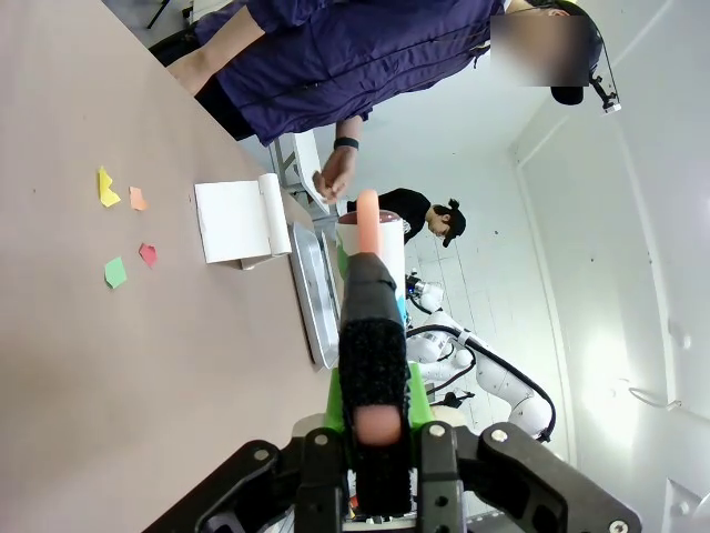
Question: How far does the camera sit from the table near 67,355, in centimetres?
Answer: Around 20.9 centimetres

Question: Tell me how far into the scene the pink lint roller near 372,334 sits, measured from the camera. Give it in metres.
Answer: Around 0.101 metres

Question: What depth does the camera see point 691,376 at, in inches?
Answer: Around 67.6 inches

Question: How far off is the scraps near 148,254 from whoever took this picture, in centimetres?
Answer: Around 33.6 centimetres

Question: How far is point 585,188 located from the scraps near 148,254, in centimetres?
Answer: Around 310.0 centimetres

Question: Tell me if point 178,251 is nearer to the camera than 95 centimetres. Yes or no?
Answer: Yes

